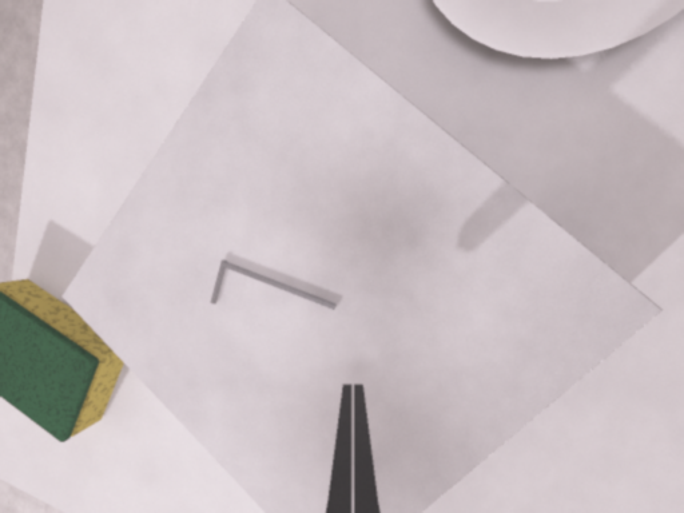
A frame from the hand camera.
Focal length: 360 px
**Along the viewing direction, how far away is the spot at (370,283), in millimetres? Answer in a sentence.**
It's 191 mm away.

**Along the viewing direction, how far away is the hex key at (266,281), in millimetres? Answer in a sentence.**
It's 201 mm away.

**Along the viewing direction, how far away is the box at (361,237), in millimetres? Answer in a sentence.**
It's 190 mm away.

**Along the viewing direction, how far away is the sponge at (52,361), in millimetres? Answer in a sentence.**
It's 256 mm away.

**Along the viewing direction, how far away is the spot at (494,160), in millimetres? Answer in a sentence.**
It's 208 mm away.

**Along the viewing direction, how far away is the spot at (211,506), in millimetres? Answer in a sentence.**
It's 276 mm away.

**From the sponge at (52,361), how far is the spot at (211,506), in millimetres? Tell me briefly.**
Approximately 159 mm.

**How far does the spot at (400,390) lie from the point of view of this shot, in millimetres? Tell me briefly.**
About 193 mm.

